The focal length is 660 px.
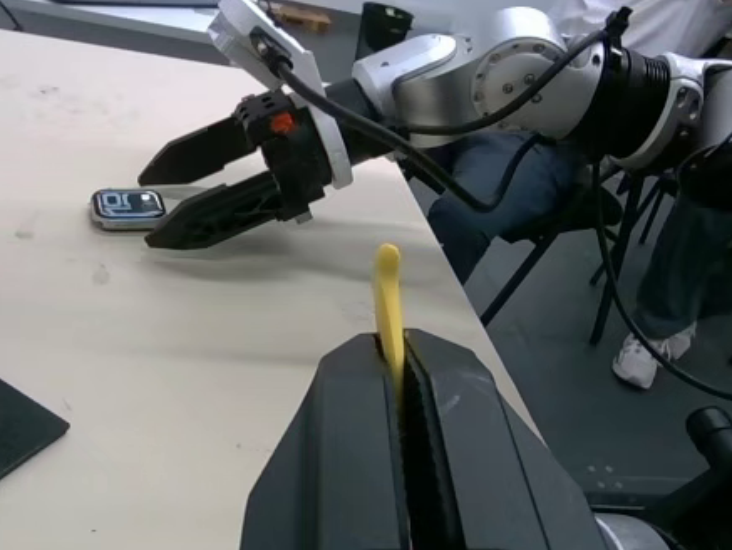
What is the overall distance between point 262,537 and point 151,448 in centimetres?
20.7

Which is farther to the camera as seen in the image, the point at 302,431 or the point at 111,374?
the point at 111,374

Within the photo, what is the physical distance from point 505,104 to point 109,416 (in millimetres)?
262

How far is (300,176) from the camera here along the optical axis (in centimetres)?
36.1

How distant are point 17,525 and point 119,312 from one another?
0.122 meters

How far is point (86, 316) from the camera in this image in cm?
30.7

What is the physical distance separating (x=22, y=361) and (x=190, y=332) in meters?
0.074

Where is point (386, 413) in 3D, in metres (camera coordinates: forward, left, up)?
(0.073, -0.002, -0.015)

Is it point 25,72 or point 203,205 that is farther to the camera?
point 25,72

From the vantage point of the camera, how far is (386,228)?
45.4 centimetres

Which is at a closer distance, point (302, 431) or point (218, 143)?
point (302, 431)

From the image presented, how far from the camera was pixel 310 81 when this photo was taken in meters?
0.351

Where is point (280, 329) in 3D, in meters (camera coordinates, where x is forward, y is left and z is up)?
(0.333, 0.044, -0.028)

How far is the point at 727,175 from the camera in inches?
15.15

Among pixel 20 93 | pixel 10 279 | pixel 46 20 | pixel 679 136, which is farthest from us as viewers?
pixel 46 20

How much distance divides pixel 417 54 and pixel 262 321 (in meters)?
0.177

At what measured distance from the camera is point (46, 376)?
10.62 inches

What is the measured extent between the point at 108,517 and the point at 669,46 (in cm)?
124.1

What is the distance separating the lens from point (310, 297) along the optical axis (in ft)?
1.188

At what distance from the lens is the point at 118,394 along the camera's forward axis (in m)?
0.270

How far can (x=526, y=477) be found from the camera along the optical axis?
66 millimetres

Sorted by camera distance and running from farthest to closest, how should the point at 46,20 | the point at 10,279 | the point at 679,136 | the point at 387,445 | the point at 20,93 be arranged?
1. the point at 46,20
2. the point at 20,93
3. the point at 679,136
4. the point at 10,279
5. the point at 387,445

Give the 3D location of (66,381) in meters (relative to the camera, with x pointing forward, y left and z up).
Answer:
(0.270, 0.126, -0.045)
